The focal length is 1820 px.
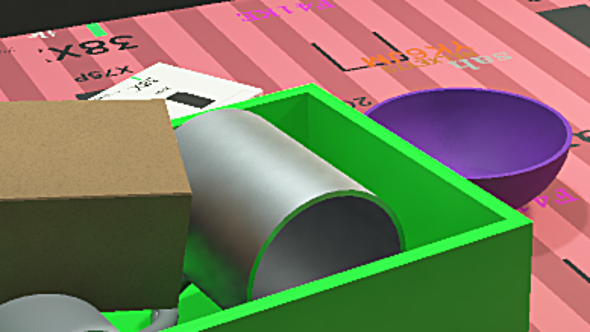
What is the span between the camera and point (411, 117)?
3.543ft

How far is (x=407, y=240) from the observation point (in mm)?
951

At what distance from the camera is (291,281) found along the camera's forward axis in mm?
927

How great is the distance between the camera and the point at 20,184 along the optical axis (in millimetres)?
796

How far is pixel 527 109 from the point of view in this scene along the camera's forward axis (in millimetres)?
1069

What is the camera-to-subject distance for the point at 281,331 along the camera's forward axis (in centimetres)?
80.4

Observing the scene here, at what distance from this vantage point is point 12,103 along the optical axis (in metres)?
0.84

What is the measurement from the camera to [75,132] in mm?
831
